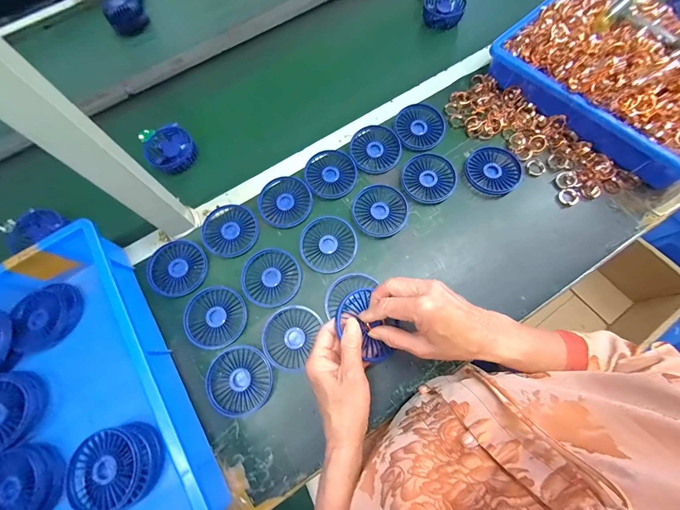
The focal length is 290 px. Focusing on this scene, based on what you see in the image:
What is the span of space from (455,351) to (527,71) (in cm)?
47.9

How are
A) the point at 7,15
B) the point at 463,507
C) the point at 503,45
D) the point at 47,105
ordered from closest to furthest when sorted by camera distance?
the point at 463,507 < the point at 47,105 < the point at 503,45 < the point at 7,15

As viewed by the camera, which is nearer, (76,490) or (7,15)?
(76,490)

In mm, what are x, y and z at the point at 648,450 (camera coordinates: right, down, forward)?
(198, 126, 185)

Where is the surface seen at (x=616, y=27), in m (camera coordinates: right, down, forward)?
(0.421, -0.348, 0.438)

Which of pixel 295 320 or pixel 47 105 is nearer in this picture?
pixel 47 105

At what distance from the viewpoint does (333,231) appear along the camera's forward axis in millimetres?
448

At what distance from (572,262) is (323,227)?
38.2 centimetres

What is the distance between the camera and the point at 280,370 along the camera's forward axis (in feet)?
1.295

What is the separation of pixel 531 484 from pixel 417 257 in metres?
0.295

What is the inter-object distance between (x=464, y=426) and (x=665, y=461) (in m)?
0.118

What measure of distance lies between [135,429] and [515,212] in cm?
62.2

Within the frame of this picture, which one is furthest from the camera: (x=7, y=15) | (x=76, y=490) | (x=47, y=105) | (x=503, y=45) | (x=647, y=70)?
(x=7, y=15)

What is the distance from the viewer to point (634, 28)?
0.422 m

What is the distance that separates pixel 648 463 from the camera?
0.182 meters

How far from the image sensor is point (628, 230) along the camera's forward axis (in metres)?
0.440

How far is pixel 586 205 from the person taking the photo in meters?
0.452

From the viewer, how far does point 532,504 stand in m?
0.177

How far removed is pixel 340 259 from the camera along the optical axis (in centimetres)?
44.3

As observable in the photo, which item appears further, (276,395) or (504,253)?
(504,253)

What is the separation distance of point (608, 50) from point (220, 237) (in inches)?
26.04

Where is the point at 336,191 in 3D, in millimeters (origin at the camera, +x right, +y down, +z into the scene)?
(-6, -106, 476)

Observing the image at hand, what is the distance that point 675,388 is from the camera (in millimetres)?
208
